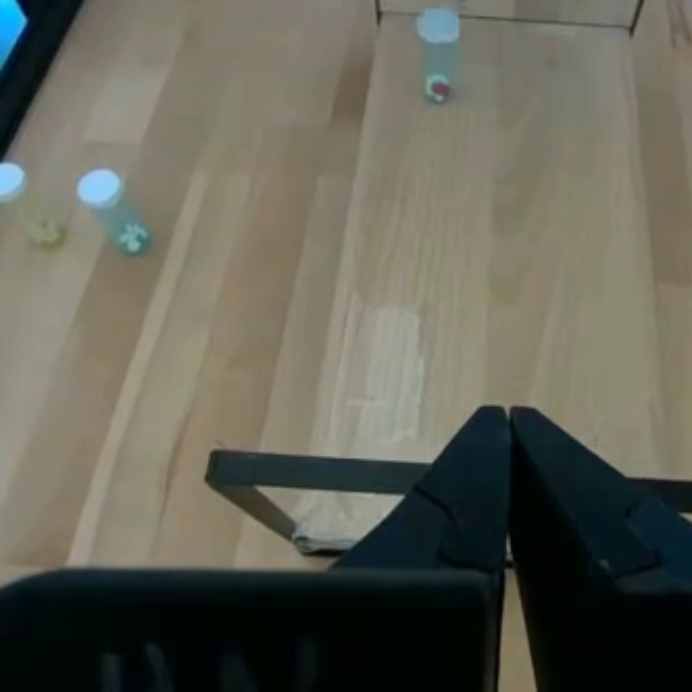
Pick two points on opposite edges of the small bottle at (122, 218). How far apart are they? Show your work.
True size: about 6.4 cm
Edge pixels: (89, 174), (146, 249)
Size in pixels = sqrt((146 - 89)^2 + (249 - 174)^2) = 94 px
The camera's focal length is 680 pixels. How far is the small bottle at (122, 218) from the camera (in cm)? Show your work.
Depth = focal length * true size / size in pixels = 680 * 6.4 / 94 = 46.3 cm
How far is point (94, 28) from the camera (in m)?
0.575
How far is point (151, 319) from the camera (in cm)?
44.6
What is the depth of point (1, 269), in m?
0.460
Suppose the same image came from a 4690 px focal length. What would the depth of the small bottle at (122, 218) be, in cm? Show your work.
Depth = focal length * true size / size in pixels = 4690 * 6.4 / 94 = 319.3 cm
